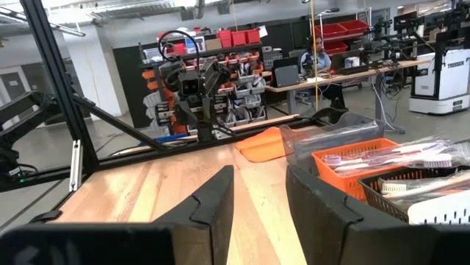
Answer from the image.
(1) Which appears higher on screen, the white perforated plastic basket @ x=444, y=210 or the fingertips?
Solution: the fingertips
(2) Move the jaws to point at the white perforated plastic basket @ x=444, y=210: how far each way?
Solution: 0.197 m right / 0.098 m down
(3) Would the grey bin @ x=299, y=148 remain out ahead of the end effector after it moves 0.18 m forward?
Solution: yes
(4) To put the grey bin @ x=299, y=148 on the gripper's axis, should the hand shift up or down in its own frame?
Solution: down
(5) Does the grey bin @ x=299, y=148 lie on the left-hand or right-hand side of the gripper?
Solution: right
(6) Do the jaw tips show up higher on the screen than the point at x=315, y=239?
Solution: yes
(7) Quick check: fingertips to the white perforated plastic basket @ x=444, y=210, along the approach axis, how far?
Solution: about 0.098 m
